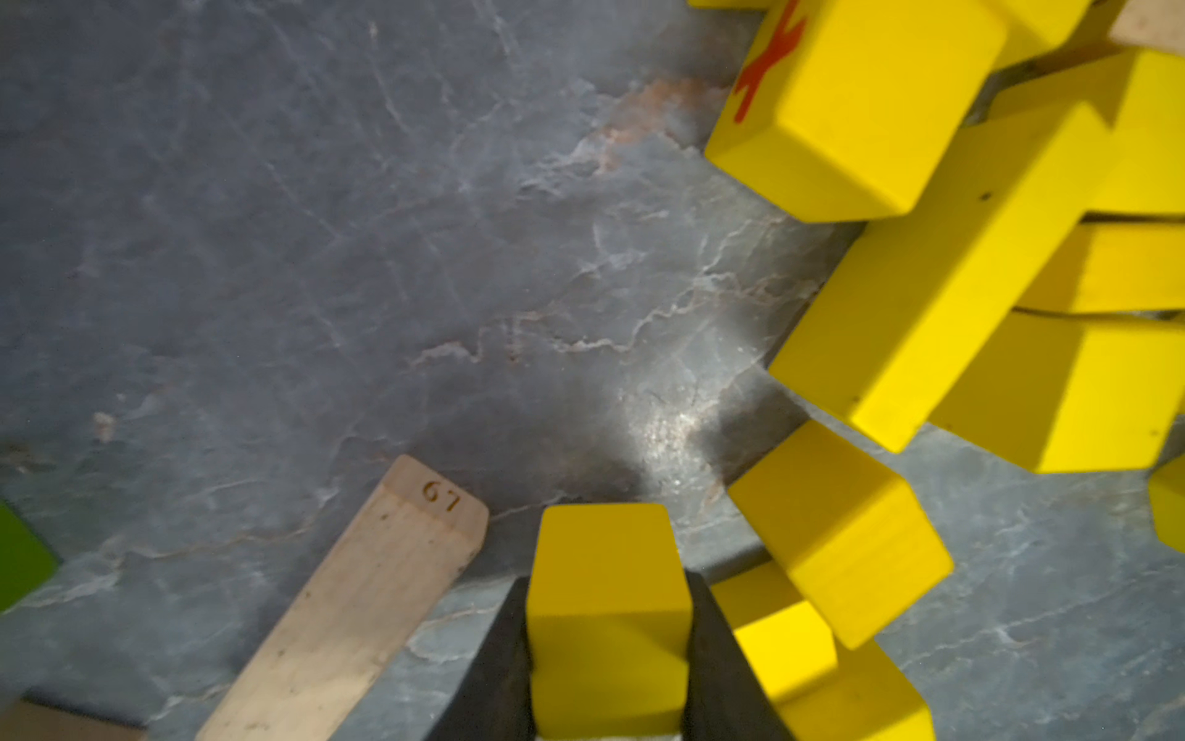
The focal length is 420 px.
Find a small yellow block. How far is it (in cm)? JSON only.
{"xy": [837, 518], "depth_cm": 8.5}
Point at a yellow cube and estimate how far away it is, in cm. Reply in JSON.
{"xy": [611, 595], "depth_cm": 7.7}
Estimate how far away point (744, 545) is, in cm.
11.9
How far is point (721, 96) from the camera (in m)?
0.09
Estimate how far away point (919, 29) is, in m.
0.06
